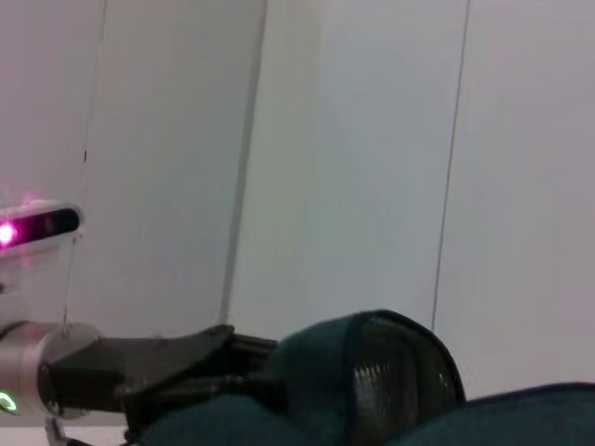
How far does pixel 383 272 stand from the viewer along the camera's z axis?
687mm

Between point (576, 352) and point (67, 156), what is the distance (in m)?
0.871

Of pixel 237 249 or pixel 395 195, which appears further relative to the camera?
pixel 237 249

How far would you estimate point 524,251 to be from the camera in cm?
50.3

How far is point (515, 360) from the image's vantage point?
1.662ft

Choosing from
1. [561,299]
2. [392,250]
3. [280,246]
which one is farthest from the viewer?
[280,246]

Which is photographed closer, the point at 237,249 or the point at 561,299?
the point at 561,299

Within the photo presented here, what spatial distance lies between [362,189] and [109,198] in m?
0.521

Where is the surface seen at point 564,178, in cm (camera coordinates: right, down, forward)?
(21.7, -3.8, 47.2)

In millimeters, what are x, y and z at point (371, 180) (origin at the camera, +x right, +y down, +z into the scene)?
(87, -57, 725)

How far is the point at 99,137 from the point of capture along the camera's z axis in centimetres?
102.6

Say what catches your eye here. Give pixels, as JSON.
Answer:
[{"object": "bag", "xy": [390, 389]}]

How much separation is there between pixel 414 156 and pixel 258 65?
556mm

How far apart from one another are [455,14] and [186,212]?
65.0cm

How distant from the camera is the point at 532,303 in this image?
0.493 metres

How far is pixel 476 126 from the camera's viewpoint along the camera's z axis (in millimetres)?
568

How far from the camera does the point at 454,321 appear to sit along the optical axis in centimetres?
57.6

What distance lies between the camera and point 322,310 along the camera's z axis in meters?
0.804
